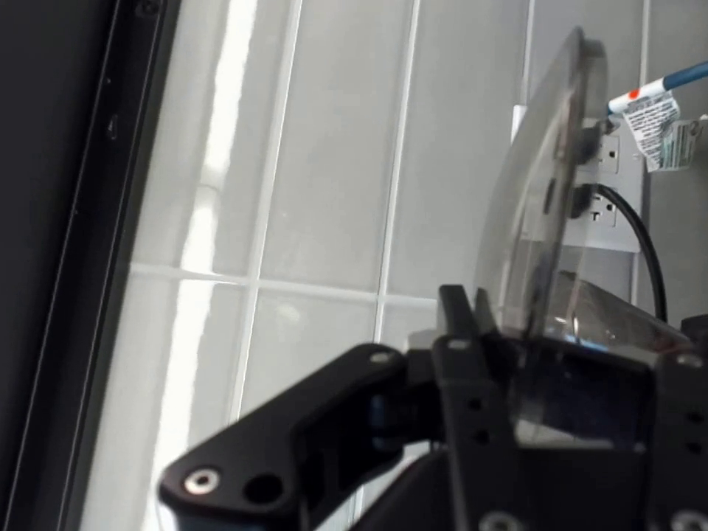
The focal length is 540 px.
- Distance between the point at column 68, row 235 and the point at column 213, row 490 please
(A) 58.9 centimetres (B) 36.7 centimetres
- (B)
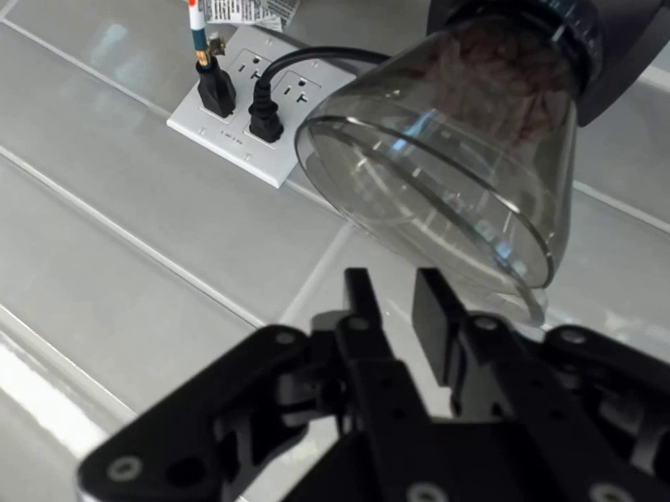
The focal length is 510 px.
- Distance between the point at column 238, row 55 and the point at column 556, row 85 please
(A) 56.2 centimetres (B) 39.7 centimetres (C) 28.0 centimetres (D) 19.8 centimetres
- (C)
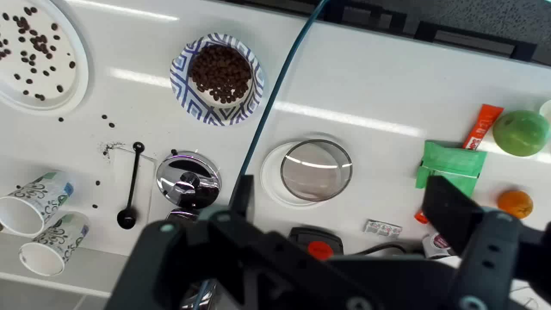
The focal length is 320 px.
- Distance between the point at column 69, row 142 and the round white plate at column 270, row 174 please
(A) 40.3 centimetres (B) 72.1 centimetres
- (A)
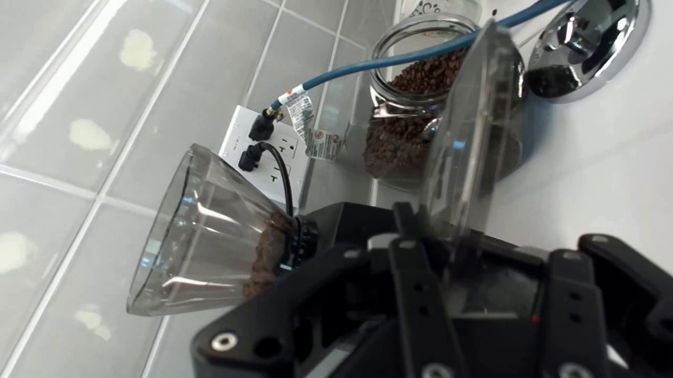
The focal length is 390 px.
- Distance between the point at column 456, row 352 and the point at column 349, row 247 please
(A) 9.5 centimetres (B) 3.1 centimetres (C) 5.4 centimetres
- (C)
